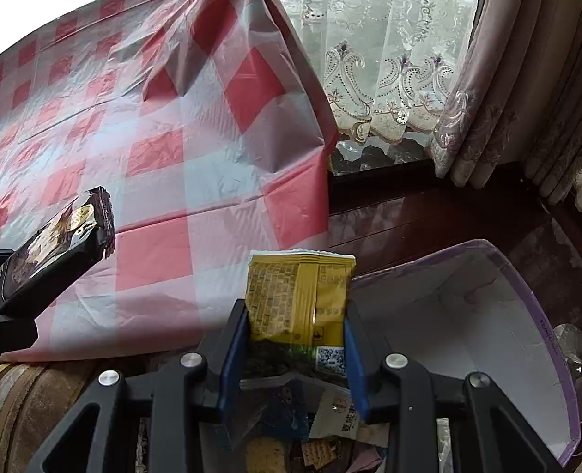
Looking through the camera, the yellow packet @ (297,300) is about 11 centimeters away.
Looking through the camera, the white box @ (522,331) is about 19 centimeters away.
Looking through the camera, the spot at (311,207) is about 18 centimeters away.
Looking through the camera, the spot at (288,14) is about 54 centimeters away.
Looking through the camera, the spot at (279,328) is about 11 centimeters away.
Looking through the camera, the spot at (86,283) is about 16 centimeters away.
